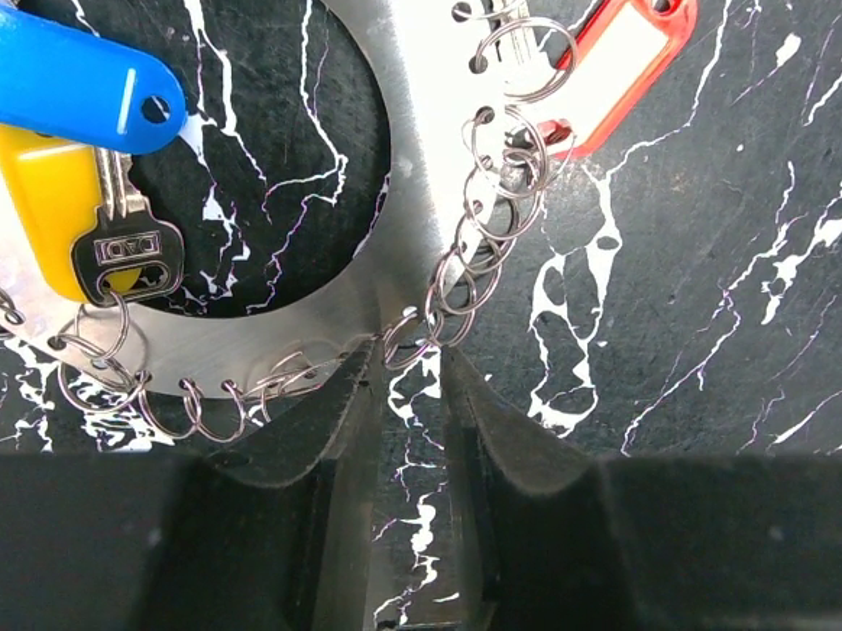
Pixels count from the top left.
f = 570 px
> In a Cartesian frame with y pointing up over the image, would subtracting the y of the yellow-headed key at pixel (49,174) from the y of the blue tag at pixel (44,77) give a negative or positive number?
Positive
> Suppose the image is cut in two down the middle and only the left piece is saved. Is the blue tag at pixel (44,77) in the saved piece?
Yes
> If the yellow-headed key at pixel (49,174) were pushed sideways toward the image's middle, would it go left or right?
Right
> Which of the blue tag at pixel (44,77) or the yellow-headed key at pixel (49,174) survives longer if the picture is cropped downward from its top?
The yellow-headed key
